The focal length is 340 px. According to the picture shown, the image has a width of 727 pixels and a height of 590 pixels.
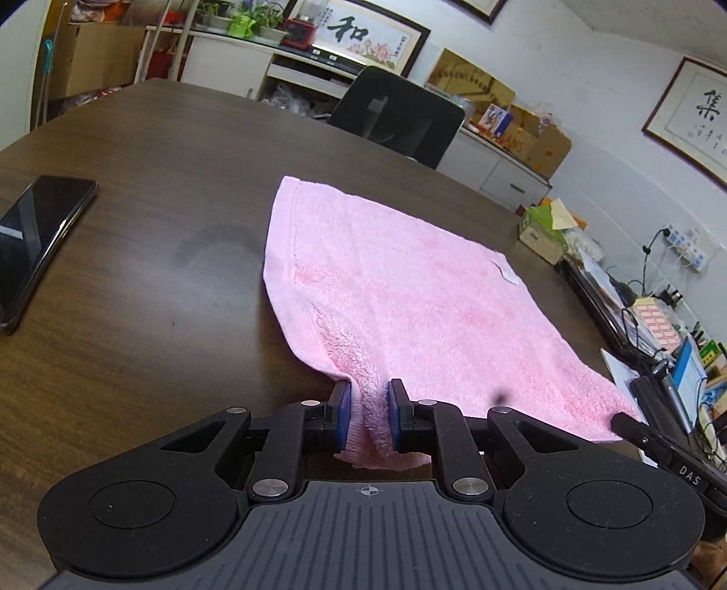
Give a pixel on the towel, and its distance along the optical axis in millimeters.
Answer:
(409, 304), 227 millimeters

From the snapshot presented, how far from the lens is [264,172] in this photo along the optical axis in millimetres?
331

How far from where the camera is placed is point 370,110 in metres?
1.08

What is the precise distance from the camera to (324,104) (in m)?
1.43

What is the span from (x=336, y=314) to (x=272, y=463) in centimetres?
12.2

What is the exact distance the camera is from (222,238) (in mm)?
230

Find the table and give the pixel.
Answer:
(150, 253)

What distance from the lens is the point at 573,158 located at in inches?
61.19

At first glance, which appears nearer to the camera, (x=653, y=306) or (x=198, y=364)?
(x=198, y=364)

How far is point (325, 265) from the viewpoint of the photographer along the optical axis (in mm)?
224

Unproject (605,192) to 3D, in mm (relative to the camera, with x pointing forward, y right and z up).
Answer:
(1331, 1157, 574)

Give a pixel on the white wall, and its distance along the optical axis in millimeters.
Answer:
(604, 86), 1306 millimeters

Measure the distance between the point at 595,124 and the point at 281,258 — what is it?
79.64 inches

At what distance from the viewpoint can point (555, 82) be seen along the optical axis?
5.501 ft

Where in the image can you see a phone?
(36, 240)

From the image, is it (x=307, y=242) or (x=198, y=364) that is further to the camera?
(x=307, y=242)

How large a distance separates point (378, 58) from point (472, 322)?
1966 mm

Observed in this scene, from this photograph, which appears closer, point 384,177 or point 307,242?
point 307,242

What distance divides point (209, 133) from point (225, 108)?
0.14 m

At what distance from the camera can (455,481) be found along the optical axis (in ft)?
0.20

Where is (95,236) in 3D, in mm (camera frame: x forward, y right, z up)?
(171, -190, 49)
